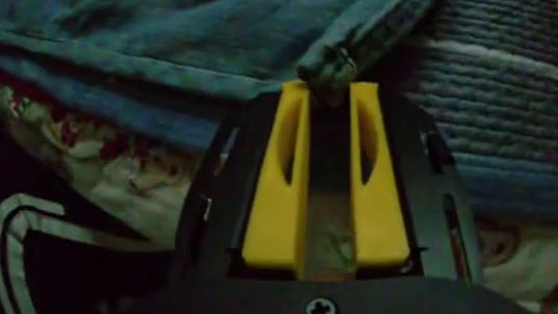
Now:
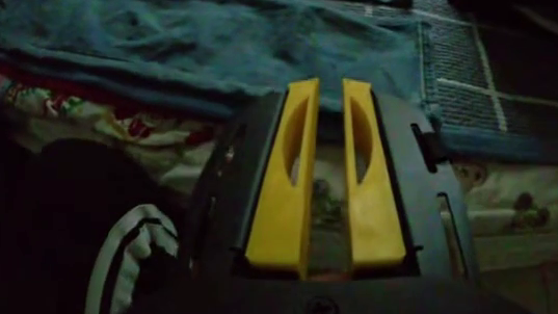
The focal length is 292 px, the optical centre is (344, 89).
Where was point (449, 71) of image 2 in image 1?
[496, 27]
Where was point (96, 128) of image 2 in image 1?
[42, 134]
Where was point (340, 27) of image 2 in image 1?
out of view
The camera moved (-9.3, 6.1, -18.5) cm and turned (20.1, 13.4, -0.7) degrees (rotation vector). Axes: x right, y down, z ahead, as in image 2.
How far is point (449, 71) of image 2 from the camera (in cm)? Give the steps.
Same point in image 1: (496, 27)
Lens distortion: too large to triangulate
Depth ≈ 43.2 cm
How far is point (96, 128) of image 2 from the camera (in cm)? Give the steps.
Same point in image 1: (42, 134)
Lens distortion: too large to triangulate
Depth ≈ 30.6 cm
